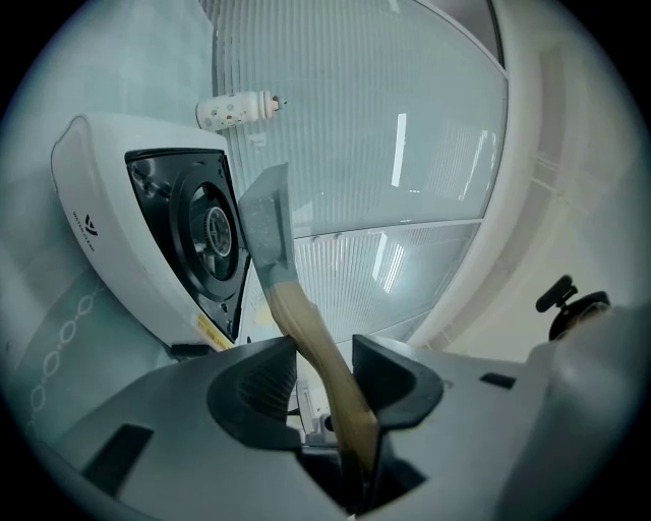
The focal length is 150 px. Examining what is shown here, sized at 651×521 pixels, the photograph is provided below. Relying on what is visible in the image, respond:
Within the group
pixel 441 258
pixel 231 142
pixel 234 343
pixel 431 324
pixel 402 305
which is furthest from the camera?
pixel 431 324

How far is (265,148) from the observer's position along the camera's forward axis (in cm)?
40.0

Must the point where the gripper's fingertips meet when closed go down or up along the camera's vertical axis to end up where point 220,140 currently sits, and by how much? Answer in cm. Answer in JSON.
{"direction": "up", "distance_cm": 25.1}

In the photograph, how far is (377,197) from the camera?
59.0cm

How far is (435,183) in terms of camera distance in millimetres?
610

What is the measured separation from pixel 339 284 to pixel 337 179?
529 mm

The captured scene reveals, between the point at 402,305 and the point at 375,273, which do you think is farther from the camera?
the point at 402,305

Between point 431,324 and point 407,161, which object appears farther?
point 431,324

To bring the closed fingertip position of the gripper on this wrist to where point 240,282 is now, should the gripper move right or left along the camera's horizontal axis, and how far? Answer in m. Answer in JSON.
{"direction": "left", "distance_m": 0.150}

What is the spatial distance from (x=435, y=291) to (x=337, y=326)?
102.6 centimetres

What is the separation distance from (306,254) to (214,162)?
1.664 feet

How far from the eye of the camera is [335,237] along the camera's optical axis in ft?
2.08

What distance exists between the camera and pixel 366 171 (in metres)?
0.52

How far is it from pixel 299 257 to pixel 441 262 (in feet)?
3.53

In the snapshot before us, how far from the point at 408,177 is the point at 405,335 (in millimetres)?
1990

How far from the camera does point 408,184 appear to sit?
1.920ft

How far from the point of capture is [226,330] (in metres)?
0.15

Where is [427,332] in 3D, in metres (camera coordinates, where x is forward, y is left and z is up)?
(2.092, -1.658, -1.168)

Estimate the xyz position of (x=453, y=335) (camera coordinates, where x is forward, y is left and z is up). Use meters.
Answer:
(2.166, -2.335, -1.373)

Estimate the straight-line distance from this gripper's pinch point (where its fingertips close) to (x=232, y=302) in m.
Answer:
0.16

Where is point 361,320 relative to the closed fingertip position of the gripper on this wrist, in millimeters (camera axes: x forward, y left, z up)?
(1042, -276, -419)

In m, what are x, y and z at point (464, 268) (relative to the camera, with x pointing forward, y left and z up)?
(1.156, -1.307, -0.072)

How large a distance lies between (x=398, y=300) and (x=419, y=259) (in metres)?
0.40

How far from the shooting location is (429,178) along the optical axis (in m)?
0.59

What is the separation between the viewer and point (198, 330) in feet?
0.36

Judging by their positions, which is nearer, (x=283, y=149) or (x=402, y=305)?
(x=283, y=149)

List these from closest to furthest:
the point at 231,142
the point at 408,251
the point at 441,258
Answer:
1. the point at 231,142
2. the point at 408,251
3. the point at 441,258
